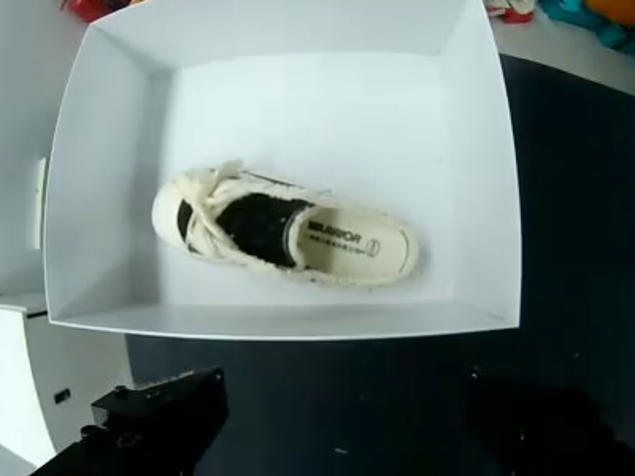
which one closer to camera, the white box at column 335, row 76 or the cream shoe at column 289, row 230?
The cream shoe.

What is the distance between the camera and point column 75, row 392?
65.7 cm.

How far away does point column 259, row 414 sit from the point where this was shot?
33.8 cm.

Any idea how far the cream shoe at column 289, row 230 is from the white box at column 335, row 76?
20.4 cm.

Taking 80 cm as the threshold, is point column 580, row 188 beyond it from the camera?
No.

